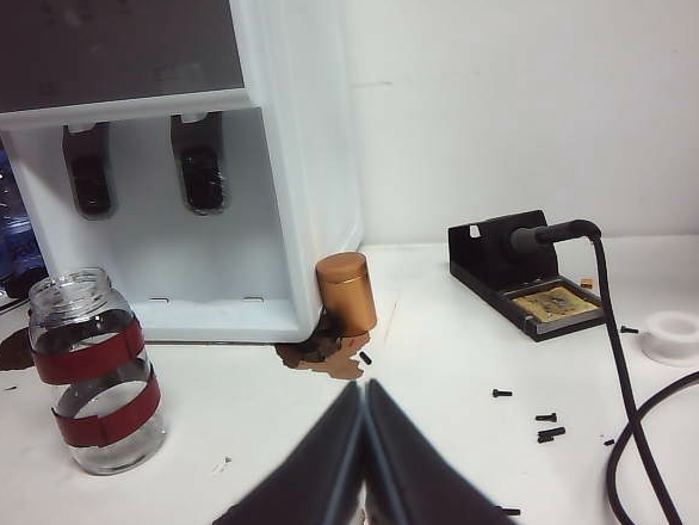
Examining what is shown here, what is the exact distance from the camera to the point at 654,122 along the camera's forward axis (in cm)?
57.5

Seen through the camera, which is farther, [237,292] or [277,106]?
[237,292]

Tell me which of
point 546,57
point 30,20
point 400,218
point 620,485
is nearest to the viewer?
point 620,485

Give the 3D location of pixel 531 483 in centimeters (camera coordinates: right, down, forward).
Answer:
(10.6, 12.9, 32.1)

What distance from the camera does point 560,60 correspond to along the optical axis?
56.7 cm

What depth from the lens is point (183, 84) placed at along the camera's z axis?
0.394 meters

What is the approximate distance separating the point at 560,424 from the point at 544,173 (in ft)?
1.118

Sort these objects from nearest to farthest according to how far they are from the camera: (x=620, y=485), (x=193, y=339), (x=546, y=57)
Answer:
(x=620, y=485)
(x=193, y=339)
(x=546, y=57)

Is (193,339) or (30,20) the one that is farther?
(193,339)

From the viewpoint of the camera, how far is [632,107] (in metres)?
0.573

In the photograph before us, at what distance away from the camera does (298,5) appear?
449 millimetres

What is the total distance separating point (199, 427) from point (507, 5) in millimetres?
496

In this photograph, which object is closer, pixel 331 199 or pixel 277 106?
pixel 277 106

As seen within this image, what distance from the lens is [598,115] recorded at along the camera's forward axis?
1.911ft

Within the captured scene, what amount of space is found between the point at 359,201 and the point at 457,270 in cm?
15.5

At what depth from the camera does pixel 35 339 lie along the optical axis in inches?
12.80

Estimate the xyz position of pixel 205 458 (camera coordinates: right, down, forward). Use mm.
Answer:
(-97, 132, 370)

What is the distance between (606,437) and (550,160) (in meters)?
0.353

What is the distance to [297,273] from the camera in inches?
18.14

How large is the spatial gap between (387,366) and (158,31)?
11.97 inches

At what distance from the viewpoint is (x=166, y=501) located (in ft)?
1.118

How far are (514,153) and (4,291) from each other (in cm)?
65.1

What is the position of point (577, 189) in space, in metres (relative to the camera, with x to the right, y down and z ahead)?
(0.261, -0.084, 0.620)
